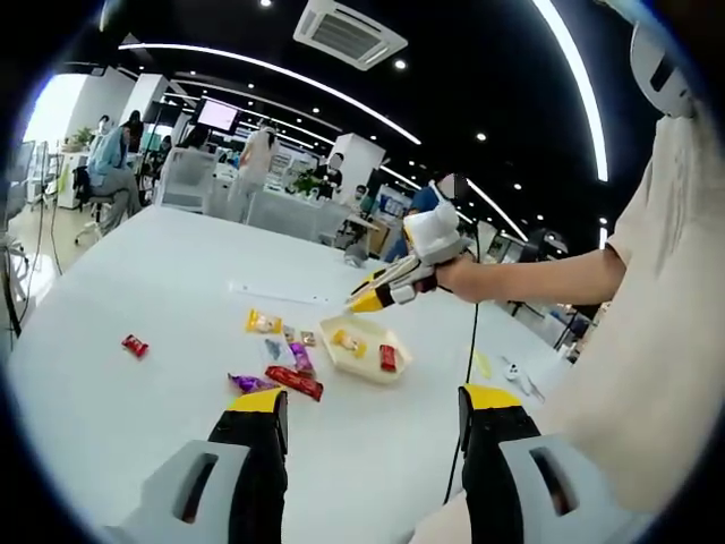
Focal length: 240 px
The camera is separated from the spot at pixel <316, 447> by 25.5 centimetres.
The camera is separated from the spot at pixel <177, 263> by 47.0 centimetres.
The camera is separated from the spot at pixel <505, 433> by 6.0 centimetres.
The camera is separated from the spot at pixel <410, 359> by 51.7 centimetres.
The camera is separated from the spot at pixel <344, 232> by 410.7 centimetres.
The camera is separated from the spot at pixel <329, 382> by 38.5 centimetres.
